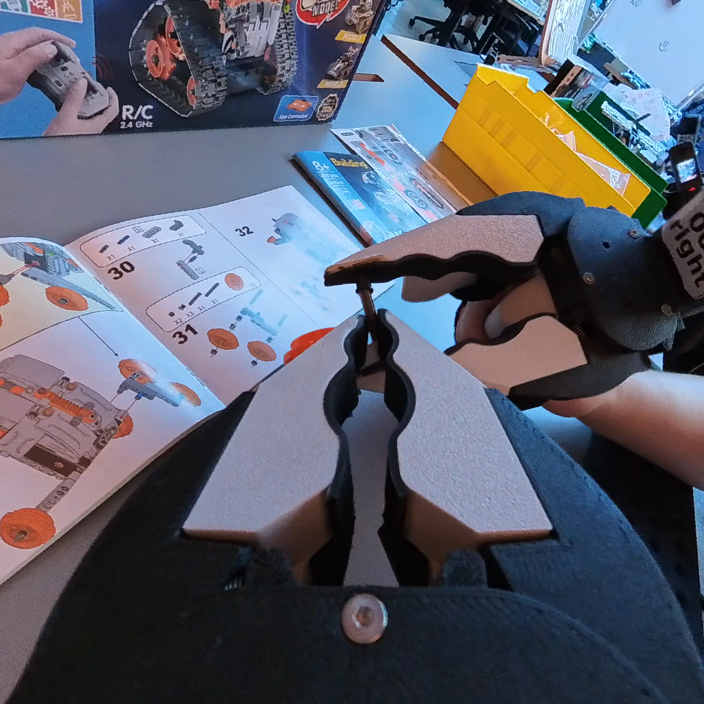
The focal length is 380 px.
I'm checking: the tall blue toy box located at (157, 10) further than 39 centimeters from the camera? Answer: nope
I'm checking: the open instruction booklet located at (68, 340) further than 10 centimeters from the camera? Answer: yep
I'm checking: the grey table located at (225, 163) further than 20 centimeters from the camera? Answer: yep
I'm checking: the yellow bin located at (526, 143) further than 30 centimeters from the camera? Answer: yep
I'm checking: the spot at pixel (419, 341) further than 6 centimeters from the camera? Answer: yep
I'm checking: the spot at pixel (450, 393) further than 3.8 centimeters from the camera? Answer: yep
